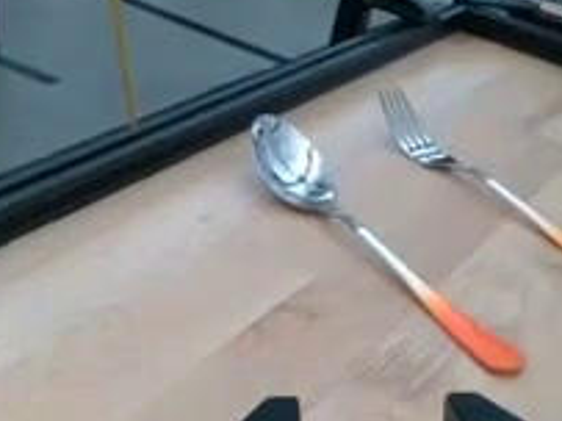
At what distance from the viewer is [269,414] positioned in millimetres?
100

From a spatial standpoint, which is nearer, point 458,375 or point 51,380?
point 51,380

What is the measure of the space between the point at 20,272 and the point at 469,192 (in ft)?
0.86

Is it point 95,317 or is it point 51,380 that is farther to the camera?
point 95,317

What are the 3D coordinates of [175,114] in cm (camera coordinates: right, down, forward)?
(-6.1, -5.5, 52.9)

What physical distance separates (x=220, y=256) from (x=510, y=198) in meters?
0.19

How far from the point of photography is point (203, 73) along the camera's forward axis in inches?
108.14

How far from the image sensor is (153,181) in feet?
1.58

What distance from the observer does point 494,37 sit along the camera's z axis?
30.60 inches

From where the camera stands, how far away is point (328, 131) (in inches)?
22.36

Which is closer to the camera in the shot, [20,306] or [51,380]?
[51,380]

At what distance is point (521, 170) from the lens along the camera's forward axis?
564 mm

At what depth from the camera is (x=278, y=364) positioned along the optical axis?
36.7cm

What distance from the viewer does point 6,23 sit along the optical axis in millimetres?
2903

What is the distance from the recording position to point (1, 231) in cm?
41.2

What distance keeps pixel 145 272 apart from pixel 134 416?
92 mm

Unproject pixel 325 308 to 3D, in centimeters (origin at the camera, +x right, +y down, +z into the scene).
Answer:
(2.0, 4.5, 40.6)

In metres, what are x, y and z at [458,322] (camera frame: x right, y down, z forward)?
(0.081, 0.052, 0.408)

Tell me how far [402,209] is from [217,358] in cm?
17.3

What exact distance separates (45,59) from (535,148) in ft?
7.59

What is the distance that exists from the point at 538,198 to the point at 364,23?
0.29m
